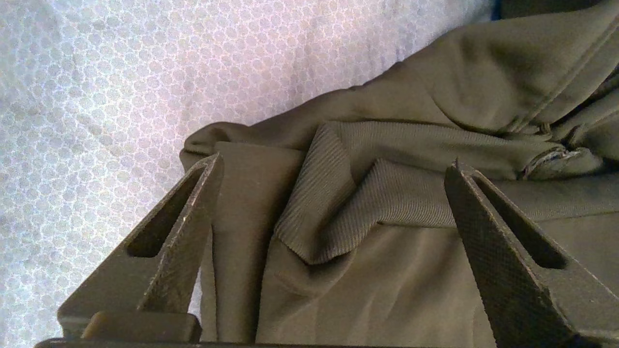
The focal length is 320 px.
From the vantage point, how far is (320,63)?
0.709ft

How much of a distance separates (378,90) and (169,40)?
0.133 meters

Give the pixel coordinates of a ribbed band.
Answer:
(367, 193)

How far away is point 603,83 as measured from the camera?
231 millimetres

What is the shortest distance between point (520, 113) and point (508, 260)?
0.182m

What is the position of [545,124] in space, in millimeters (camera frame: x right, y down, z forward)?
(166, -38, 221)

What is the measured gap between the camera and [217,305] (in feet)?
0.574

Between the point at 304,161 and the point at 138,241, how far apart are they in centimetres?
10.9

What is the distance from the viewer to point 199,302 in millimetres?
189

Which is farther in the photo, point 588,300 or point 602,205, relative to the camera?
point 602,205

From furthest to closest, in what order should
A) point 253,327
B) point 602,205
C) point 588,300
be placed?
point 602,205 → point 253,327 → point 588,300

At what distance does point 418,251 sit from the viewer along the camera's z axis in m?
0.233

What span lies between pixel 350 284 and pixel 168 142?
152mm

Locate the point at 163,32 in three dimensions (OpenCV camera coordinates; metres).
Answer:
(-0.089, -0.088, 0.189)

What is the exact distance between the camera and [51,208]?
7.05 inches

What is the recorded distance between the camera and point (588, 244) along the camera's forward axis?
0.292m

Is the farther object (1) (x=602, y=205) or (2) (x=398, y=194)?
(1) (x=602, y=205)

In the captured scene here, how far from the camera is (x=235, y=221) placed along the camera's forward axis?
0.166 m
